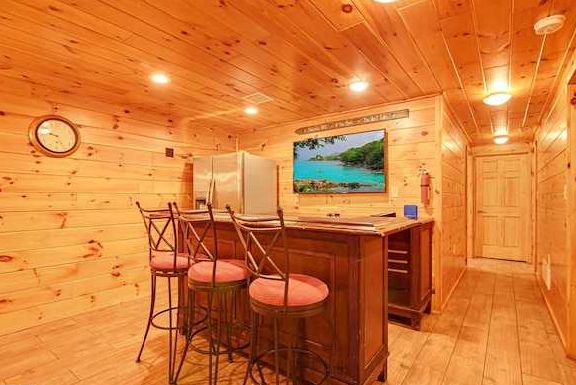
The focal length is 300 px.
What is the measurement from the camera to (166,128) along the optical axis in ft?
13.1

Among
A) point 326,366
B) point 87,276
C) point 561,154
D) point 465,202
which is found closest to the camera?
point 326,366

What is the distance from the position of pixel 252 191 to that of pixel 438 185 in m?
2.20

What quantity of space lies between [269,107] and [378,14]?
1993 mm

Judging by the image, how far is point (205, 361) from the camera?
223 centimetres

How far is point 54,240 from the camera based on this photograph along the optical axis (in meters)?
3.01

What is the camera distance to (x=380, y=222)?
5.91 feet

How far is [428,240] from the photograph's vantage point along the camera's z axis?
3.13 m

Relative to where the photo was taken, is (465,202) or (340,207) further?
(465,202)

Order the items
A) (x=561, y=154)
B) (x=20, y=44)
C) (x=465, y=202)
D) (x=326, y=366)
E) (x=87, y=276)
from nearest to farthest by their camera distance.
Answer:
(x=326, y=366) → (x=20, y=44) → (x=561, y=154) → (x=87, y=276) → (x=465, y=202)

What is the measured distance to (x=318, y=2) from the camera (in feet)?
5.60

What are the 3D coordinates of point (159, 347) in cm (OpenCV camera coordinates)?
(-106, 128, 244)

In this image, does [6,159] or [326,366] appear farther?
[6,159]

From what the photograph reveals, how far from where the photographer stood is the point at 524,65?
251 cm

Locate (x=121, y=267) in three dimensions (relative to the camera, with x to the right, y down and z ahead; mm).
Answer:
(-1987, 896, 3511)

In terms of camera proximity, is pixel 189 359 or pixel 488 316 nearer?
pixel 189 359

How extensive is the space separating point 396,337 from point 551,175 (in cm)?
239

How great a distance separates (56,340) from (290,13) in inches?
127

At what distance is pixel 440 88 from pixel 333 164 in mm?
1446

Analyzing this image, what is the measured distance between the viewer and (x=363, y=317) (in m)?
1.71

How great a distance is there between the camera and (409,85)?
297 centimetres

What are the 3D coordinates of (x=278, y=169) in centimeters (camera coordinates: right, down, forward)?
(-14, -35, 448)

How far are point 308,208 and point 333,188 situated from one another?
19.2 inches
